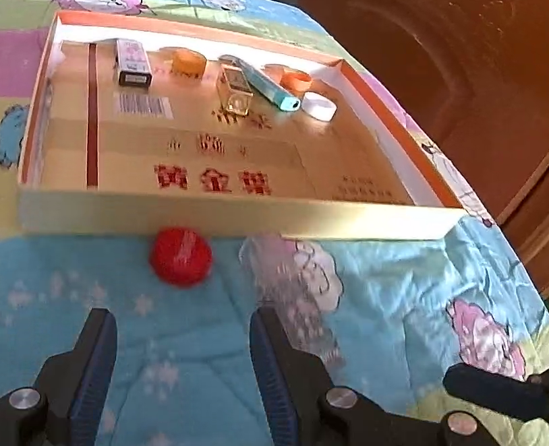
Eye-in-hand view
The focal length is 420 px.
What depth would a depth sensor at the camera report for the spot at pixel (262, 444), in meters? 0.158
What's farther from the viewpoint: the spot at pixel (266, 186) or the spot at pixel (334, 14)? spot at pixel (334, 14)
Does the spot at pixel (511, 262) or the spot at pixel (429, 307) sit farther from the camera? spot at pixel (511, 262)
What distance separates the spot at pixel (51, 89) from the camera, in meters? 0.246
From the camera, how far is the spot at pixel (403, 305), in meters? 0.246
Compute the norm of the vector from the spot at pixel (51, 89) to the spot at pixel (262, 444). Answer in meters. 0.255
